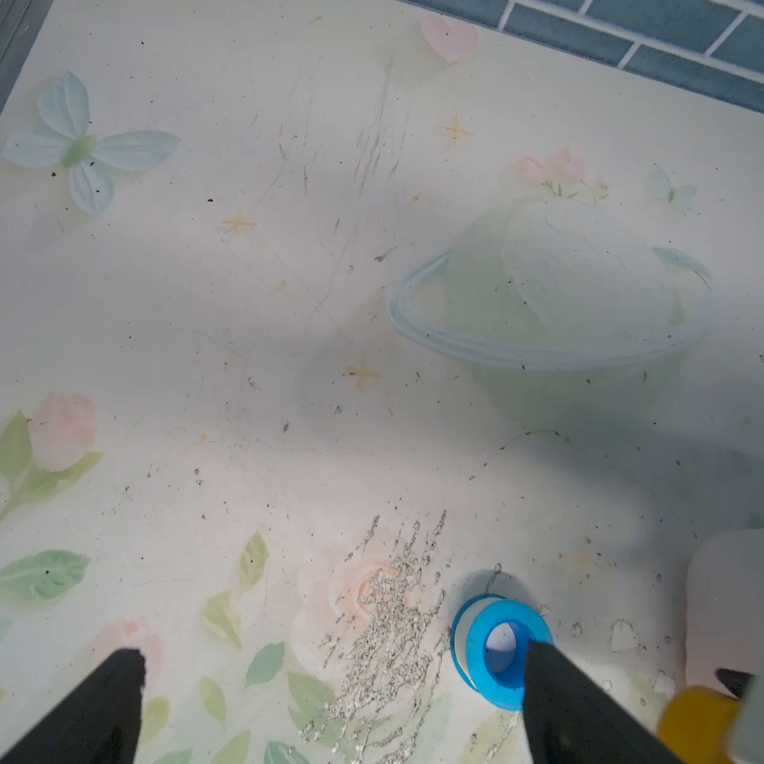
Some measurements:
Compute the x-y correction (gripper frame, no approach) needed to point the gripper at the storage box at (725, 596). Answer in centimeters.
23.5 cm right / 11.9 cm down.
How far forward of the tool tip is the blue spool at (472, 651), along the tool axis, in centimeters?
9.7 cm.
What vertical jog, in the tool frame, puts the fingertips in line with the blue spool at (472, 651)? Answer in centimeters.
13.7 cm down.
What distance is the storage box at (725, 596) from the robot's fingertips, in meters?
0.289 m.
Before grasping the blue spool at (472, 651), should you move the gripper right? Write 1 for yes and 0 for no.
1
